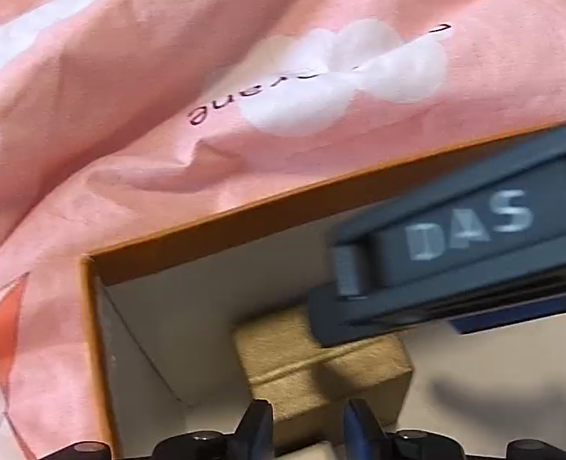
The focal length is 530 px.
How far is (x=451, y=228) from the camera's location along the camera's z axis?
0.292ft

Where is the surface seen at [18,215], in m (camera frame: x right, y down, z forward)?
(-0.158, -0.012, 0.292)

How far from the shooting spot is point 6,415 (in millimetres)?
223

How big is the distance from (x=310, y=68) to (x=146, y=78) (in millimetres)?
103

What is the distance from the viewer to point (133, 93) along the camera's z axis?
311mm

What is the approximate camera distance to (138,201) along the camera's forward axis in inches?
11.69

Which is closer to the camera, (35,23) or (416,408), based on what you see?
(416,408)

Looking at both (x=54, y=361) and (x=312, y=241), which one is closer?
(x=312, y=241)

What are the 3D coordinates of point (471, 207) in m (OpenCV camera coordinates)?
(0.031, -0.004, 0.085)

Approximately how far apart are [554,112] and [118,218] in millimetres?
267

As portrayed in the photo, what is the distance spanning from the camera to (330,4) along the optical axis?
347mm

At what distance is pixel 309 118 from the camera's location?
29.7 centimetres

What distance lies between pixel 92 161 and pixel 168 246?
6.90 inches

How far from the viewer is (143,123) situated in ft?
1.06

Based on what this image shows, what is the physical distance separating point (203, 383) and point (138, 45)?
0.20m

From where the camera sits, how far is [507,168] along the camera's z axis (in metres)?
0.08

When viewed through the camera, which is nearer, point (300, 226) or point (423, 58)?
point (300, 226)

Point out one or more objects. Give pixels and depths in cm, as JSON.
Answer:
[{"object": "small gold box", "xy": [341, 373], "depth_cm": 18.0}, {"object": "open cardboard box", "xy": [234, 231], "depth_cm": 16.7}]
